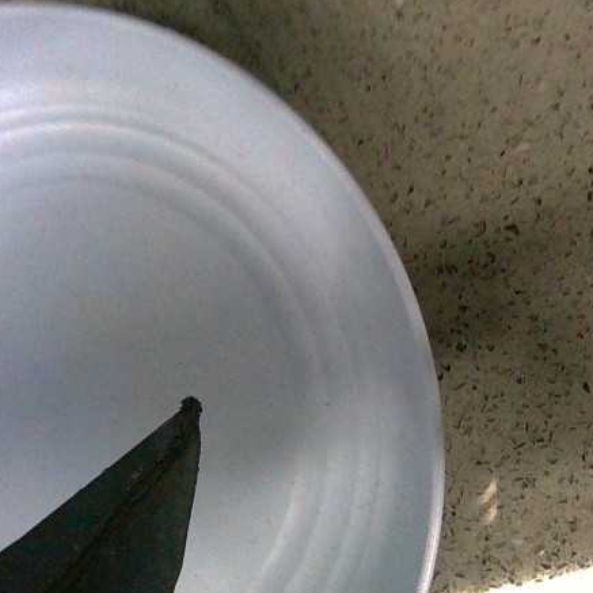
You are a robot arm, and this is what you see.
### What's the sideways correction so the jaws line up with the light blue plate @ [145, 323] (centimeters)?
Left: 6.5 centimeters

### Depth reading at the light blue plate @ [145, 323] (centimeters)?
15.2 centimeters

